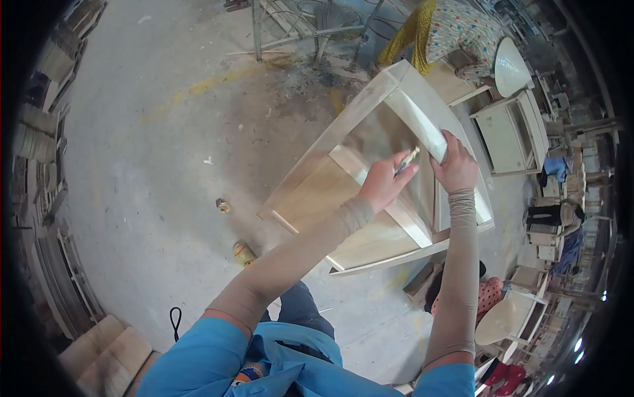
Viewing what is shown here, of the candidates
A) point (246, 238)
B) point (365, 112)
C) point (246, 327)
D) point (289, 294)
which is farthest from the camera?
point (246, 238)

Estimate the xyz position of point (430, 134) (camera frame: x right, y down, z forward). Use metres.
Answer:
(0.205, -0.105, 0.334)

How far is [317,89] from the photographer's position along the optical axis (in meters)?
1.33

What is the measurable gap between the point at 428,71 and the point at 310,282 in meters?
1.62

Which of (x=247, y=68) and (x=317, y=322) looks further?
(x=247, y=68)

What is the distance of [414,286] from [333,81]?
1851 millimetres

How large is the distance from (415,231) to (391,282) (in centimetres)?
112.0

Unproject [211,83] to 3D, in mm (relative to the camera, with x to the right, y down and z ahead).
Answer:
(-768, -745, 1122)

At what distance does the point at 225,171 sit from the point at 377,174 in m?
1.09

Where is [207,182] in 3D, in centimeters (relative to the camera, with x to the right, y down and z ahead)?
(-72.2, -5.2, 113.5)

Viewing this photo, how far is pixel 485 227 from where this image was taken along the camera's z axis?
1.217ft

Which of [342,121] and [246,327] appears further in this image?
[342,121]

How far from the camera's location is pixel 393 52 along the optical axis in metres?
1.22

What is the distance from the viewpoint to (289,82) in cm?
127.7

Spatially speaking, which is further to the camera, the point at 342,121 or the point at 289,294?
the point at 289,294

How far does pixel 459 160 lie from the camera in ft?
1.00

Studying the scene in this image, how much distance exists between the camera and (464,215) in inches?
12.06

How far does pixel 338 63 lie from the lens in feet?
4.55

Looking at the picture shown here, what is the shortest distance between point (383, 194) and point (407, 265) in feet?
4.52

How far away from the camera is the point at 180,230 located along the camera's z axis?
109.7cm

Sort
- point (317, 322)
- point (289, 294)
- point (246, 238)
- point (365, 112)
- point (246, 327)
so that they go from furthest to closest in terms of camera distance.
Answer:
point (246, 238) → point (289, 294) → point (317, 322) → point (365, 112) → point (246, 327)

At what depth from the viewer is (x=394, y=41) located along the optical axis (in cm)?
108.6

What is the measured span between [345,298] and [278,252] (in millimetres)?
1281
